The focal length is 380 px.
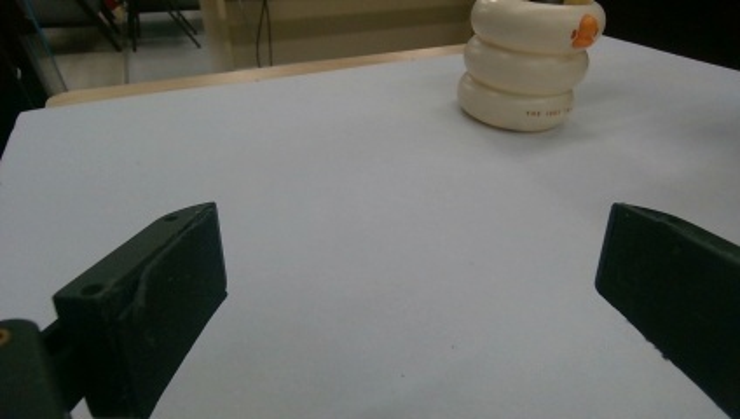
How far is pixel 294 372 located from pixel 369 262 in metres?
0.069

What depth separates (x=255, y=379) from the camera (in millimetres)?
149

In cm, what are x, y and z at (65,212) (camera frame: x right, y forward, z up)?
(-18.0, 22.2, -0.1)

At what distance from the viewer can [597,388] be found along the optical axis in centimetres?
15.3

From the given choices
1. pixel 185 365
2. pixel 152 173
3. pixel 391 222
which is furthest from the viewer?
pixel 152 173

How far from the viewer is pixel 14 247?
0.651ft

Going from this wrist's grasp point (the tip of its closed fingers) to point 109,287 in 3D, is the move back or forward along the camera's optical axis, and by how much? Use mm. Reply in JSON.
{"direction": "back", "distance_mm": 55}

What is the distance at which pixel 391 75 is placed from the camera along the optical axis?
1.430 ft

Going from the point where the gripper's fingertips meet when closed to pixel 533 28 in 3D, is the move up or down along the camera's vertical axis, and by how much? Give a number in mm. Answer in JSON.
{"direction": "up", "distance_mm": 135}

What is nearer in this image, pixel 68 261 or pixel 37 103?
pixel 68 261

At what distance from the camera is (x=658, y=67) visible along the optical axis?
51.1cm

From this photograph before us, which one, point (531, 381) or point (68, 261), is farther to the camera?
point (68, 261)

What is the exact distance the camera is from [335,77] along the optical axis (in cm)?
42.0

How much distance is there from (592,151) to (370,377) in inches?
10.74

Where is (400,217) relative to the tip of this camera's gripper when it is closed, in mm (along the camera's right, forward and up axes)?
(9, 122, -2)

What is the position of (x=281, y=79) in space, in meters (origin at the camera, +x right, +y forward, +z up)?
(-0.095, 0.408, 0.141)

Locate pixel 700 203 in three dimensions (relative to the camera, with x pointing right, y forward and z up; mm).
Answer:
(230, 262, 5)

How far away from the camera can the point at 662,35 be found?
860mm

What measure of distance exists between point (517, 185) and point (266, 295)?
0.609ft

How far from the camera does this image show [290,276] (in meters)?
0.191

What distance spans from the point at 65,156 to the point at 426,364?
285mm

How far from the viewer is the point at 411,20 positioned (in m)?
1.640

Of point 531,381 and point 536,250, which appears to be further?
point 536,250

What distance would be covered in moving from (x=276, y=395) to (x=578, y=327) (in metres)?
0.138

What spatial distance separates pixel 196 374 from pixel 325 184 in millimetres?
141

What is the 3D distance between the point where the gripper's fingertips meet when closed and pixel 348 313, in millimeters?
82

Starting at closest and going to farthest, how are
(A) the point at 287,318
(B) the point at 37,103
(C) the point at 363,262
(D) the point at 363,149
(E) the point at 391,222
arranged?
(A) the point at 287,318 < (C) the point at 363,262 < (E) the point at 391,222 < (D) the point at 363,149 < (B) the point at 37,103
